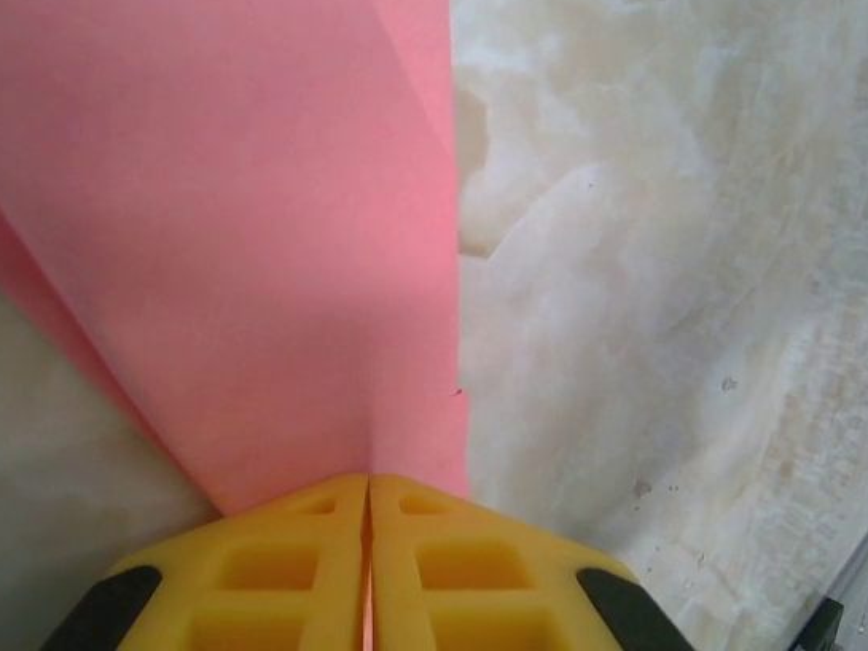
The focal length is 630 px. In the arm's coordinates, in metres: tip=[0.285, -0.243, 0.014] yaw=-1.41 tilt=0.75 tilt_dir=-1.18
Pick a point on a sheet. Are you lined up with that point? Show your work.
Sheet: pixel (214, 174)
Going straight down, the gripper lands at: (361, 498)
Error right in the picture: about -0.020 m
Error up in the picture: about 0.051 m
Picture right, in the arm's axes = (cos(yaw), sin(yaw)) = (cos(-1.41), sin(-1.41)) = (0.160, -0.987)
Picture up, in the arm's axes = (-sin(yaw), cos(yaw)) = (0.987, 0.160)
Move = error right * picture right + error up * picture up = -0.020 * (0.160, -0.987) + 0.051 * (0.987, 0.160) = (0.047, 0.028) m
Target = tip + move = (0.285, -0.243) + (0.047, 0.028) = (0.332, -0.215) m
Distance to move = sqrt(0.047^2 + 0.028^2) = 0.055 m
Lined up (within 0.02 m)? 0.055 >= 0.02, so no
